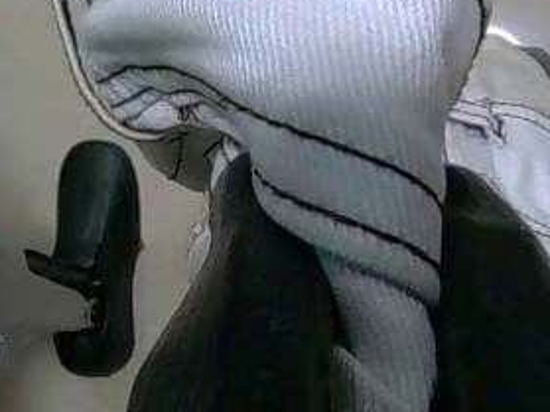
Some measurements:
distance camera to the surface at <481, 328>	6.2cm.
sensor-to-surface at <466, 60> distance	6.9cm.
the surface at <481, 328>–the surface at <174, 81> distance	4.3cm.
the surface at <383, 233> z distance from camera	6.5cm.
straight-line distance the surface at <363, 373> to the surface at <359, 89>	2.2cm.
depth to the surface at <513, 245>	6.8cm.
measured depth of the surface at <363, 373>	6.3cm.
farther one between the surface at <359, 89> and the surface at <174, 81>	The surface at <174, 81>.
